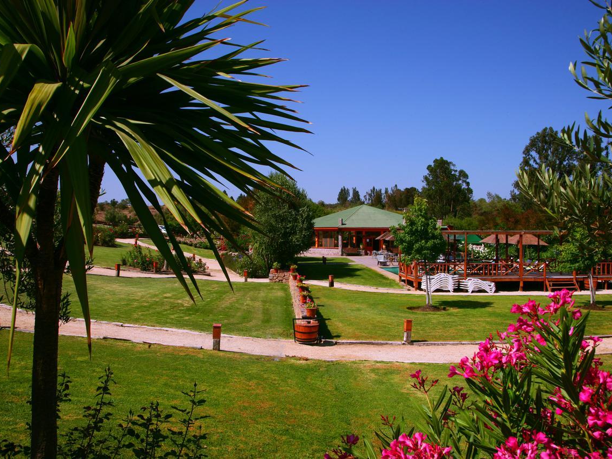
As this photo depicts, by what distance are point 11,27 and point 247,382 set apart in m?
8.56

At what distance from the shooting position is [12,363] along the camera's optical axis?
841 centimetres

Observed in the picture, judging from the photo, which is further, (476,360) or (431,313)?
(431,313)

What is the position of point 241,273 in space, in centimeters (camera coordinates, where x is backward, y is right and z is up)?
(-3274, -460, -313)

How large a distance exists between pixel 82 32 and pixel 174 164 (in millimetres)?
785

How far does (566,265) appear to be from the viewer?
75.1 ft

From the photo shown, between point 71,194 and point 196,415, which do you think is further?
point 196,415

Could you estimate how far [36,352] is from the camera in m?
2.69

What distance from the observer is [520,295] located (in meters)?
25.8

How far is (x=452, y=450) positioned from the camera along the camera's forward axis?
215 centimetres

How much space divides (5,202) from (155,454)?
328 centimetres

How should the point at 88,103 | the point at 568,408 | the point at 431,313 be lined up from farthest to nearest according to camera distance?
the point at 431,313 > the point at 568,408 > the point at 88,103

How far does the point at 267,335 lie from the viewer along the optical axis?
1513 centimetres

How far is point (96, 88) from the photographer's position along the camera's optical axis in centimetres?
192

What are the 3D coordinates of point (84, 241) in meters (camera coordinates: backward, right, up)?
(-1.98, -0.97, -0.05)

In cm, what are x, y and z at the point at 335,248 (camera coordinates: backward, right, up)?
(-5313, 336, -225)

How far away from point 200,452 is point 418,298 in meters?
20.3

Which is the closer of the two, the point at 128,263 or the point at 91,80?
the point at 91,80

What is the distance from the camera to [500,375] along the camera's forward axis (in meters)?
2.54

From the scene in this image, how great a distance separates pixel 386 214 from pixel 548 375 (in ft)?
182

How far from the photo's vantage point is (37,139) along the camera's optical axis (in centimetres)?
258

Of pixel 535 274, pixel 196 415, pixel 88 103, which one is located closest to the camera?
pixel 88 103

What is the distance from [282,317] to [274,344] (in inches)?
182
